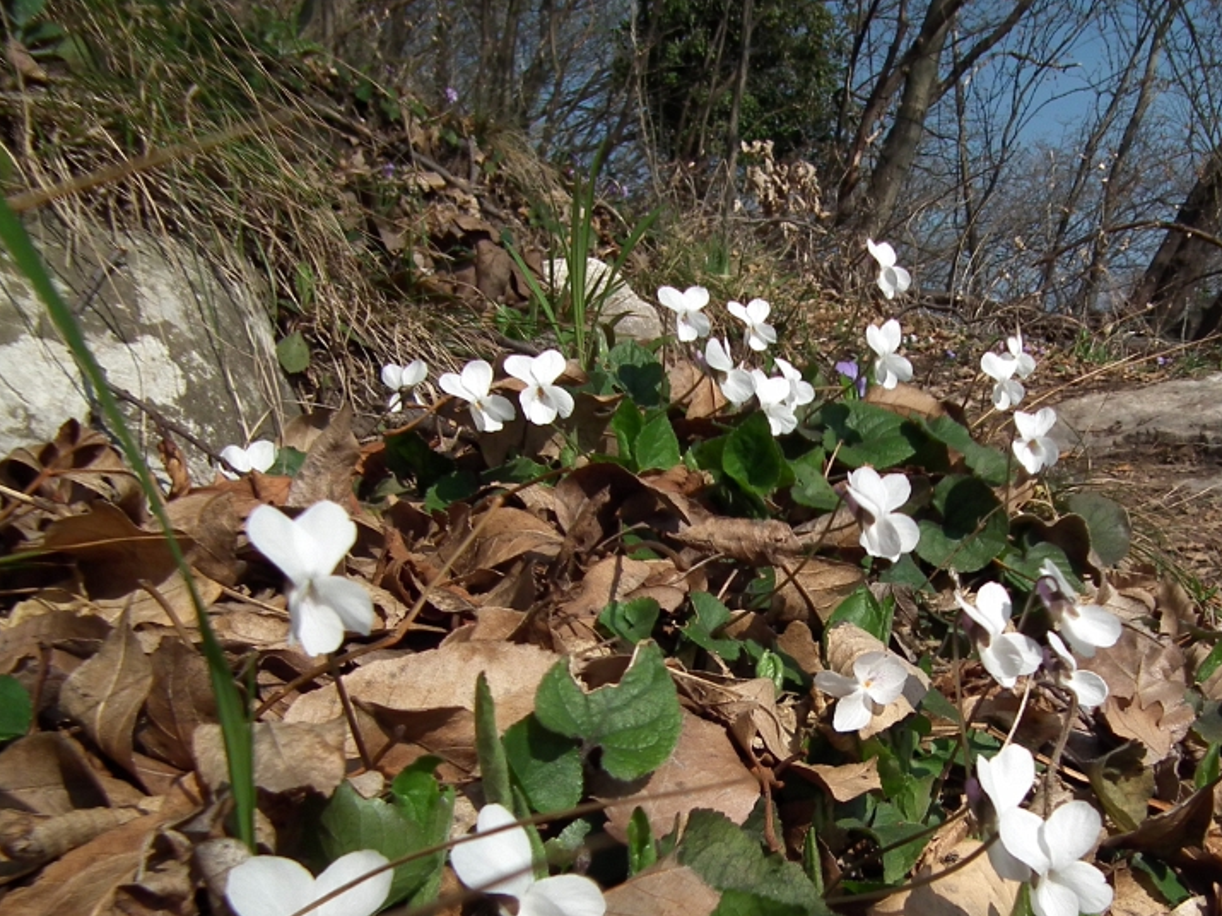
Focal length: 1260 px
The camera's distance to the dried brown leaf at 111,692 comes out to 18.0 cm.
